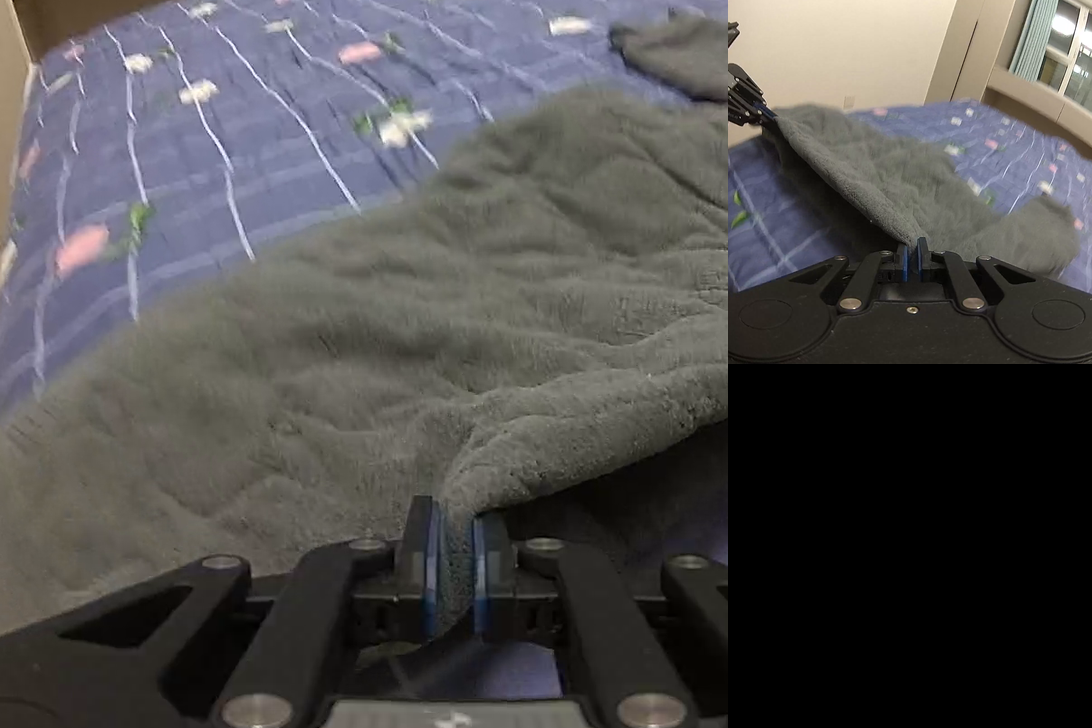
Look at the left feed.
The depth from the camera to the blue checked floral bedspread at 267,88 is 62.1 cm.
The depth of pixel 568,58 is 55.8 cm.
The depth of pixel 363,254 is 28.6 cm.
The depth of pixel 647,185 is 28.3 cm.
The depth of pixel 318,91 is 58.3 cm.
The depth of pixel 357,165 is 45.4 cm.
